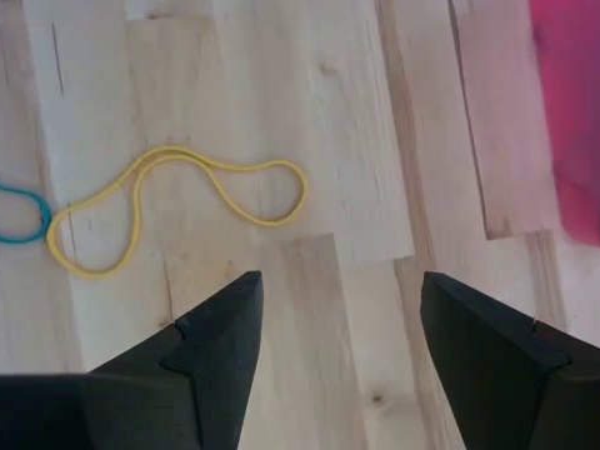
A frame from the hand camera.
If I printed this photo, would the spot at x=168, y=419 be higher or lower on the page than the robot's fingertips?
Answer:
The spot at x=168, y=419 is lower in the photo.
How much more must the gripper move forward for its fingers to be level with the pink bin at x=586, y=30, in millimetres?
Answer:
129 millimetres forward.
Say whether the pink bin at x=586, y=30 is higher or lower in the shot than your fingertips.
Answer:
In the shot, the pink bin at x=586, y=30 appears higher than the fingertips.
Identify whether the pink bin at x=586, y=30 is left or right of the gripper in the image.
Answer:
I'd say right.
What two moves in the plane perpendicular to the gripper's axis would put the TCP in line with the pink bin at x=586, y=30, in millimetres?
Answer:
Move the gripper 128 millimetres right and 76 millimetres up.
